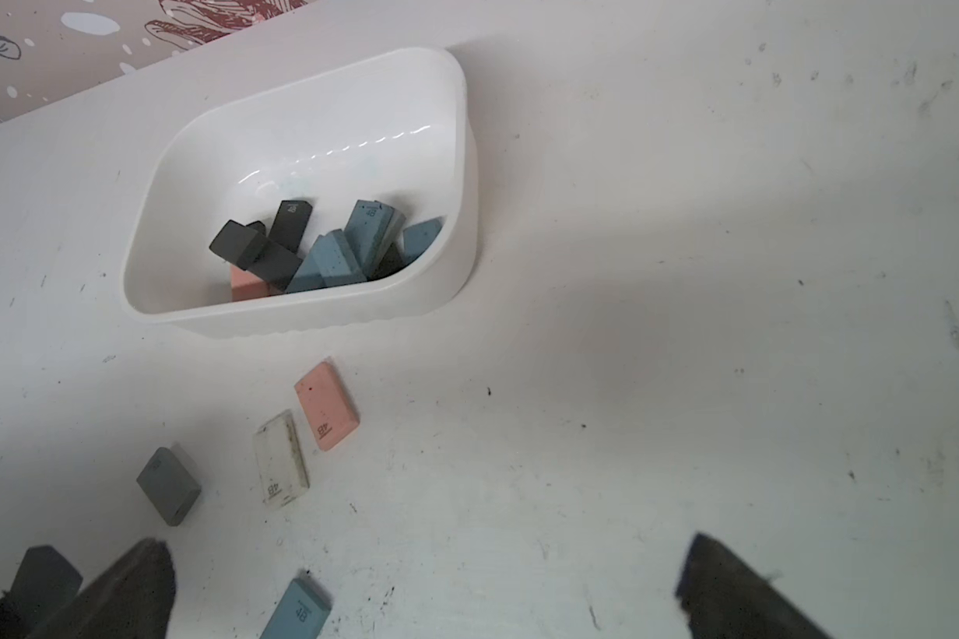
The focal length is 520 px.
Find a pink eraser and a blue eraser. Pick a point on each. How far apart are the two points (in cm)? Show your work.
Pink eraser: pixel (319, 391), depth ≈ 32.1 cm
Blue eraser: pixel (288, 637), depth ≈ 26.7 cm
Offset in the image plane ≈ 10.5 cm
Depth offset = 32.1 − 26.7 = 5.4 cm
Distance = √(offset in the image plane² + depth offset²) = √(10.5² + 5.4²) = 11.8 cm
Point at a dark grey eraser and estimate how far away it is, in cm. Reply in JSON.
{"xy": [168, 484], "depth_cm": 33.6}
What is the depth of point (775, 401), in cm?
23.6
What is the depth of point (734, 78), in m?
0.311
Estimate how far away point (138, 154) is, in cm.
53.3
